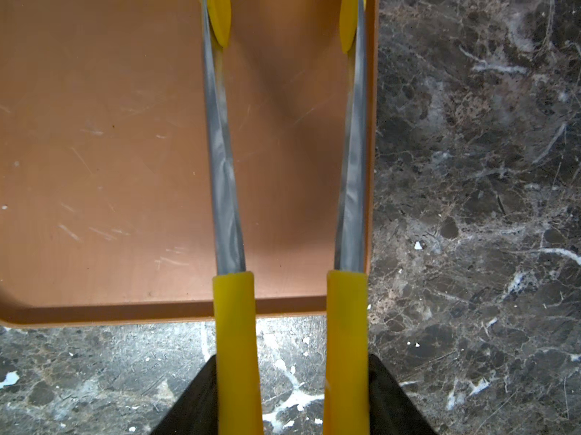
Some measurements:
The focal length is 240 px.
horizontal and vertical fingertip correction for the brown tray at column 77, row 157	Left: 14.5 cm, up: 5.2 cm.
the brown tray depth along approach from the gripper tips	10.1 cm.
